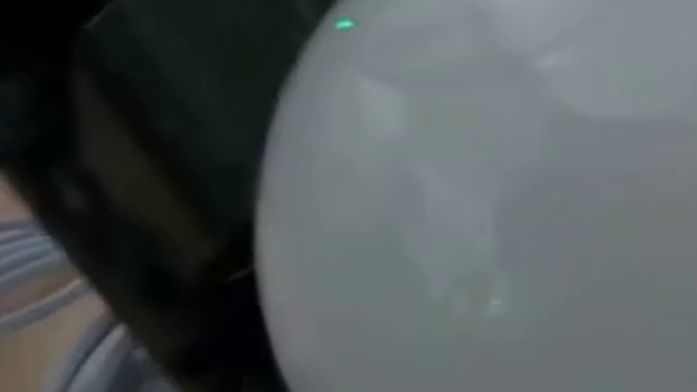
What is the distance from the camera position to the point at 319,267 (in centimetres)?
6.3

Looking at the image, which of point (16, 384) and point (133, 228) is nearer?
point (133, 228)

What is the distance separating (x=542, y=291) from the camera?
5.3cm

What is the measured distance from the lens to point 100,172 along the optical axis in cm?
11.4

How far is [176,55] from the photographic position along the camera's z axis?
98 millimetres

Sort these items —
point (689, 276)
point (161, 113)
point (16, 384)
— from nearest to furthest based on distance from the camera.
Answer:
point (689, 276) < point (161, 113) < point (16, 384)

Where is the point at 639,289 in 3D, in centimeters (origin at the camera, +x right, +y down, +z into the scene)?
(2.2, 0.7, 5.1)

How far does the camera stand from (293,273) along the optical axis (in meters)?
0.07

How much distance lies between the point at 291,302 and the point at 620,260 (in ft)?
0.10

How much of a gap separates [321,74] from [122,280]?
69mm

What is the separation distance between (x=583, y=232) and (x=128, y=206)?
2.94 inches

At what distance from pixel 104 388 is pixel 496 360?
19.2 cm

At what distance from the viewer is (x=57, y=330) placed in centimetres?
26.6

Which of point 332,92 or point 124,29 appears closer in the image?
point 332,92

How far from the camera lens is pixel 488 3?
6.1cm

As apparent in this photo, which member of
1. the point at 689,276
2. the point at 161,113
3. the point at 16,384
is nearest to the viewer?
the point at 689,276

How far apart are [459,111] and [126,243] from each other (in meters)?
0.07

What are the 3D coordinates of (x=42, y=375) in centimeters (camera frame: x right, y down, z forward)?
(-9.6, 5.8, 25.0)

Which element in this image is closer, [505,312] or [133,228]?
[505,312]

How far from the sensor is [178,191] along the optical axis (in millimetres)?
96

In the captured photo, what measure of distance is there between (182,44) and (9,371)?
19.5 centimetres

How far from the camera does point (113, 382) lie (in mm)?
224

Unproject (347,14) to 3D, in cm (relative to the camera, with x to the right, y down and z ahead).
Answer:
(0.0, -1.7, 6.9)
